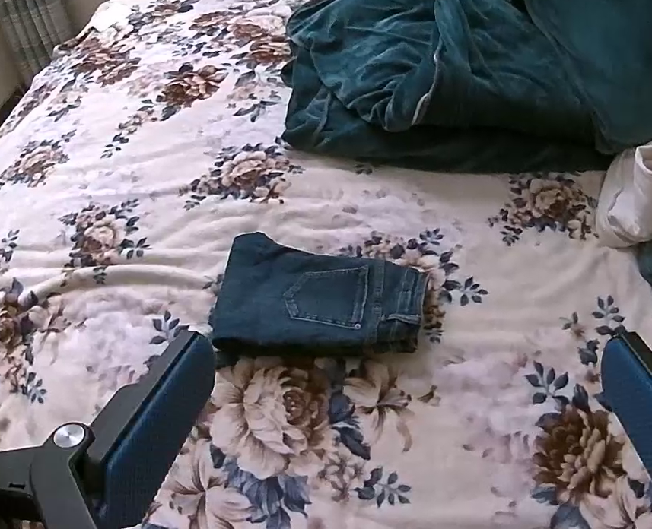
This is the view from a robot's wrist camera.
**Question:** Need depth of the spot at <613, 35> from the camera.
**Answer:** around 72.2 centimeters

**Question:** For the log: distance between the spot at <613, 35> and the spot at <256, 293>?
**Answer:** around 84.2 centimeters

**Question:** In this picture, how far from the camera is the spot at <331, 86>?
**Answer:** around 98.1 centimeters

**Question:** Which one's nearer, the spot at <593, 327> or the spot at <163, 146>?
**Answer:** the spot at <593, 327>

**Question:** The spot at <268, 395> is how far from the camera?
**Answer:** around 67.2 centimeters

